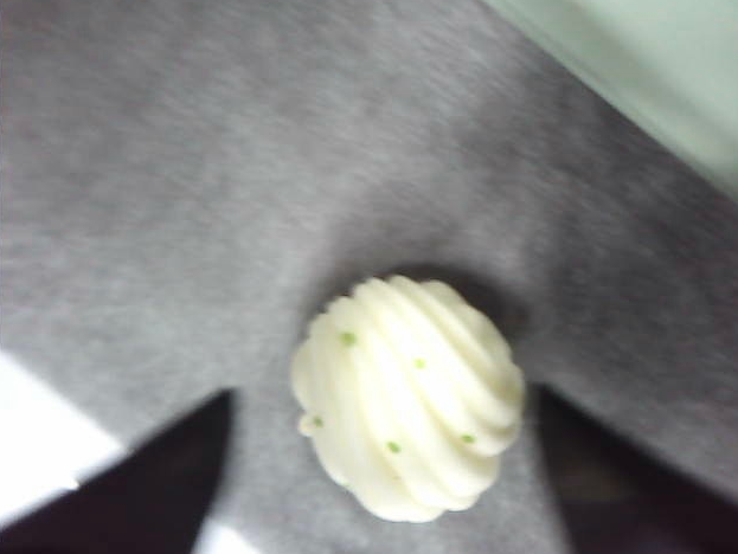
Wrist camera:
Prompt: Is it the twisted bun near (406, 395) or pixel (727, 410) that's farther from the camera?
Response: pixel (727, 410)

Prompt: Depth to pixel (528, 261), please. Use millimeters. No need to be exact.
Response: 137 mm

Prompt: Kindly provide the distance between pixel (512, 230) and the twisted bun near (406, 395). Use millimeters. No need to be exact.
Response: 53 mm

